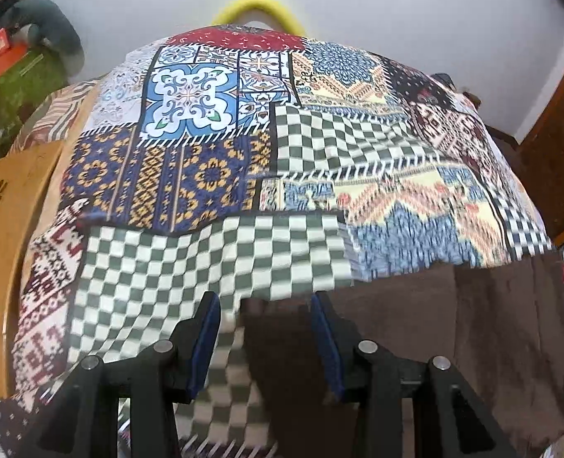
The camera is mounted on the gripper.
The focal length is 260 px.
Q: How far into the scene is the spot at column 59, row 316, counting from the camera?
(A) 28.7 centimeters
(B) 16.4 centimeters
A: (B)
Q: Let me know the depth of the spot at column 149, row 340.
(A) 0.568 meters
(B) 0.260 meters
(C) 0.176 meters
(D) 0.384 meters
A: (C)
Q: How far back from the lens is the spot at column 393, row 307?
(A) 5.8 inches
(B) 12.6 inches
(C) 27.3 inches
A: (A)
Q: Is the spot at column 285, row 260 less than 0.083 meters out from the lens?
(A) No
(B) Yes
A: (A)
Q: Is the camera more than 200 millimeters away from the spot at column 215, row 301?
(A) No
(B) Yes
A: (A)
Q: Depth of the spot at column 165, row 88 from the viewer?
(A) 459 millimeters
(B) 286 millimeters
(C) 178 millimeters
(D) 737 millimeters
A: (B)
